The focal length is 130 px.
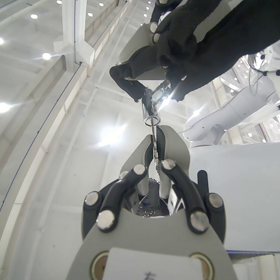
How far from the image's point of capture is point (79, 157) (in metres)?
3.493

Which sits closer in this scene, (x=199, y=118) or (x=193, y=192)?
(x=193, y=192)

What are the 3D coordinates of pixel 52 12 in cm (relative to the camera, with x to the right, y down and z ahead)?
(-271.1, -390.5, 351.0)

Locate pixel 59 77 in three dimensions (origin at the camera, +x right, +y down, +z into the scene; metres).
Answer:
(-2.473, -1.917, 3.852)

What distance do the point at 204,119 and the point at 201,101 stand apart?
4645 millimetres

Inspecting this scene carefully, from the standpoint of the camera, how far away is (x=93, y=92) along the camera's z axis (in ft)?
12.844

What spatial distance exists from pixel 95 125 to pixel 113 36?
3.630 meters

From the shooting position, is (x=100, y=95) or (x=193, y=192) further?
(x=100, y=95)

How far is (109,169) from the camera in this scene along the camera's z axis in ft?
11.390

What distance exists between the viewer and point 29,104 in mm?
3281

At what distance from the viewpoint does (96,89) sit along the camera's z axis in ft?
12.938

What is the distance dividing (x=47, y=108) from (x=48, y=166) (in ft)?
5.021

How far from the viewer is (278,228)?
188mm

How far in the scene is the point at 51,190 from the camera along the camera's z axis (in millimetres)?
3229

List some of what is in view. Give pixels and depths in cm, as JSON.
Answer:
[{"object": "thin metal key", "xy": [155, 150], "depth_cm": 11.7}]

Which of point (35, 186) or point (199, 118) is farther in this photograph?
point (35, 186)

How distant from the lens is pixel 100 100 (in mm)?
3916

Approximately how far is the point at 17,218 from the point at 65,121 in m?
2.503
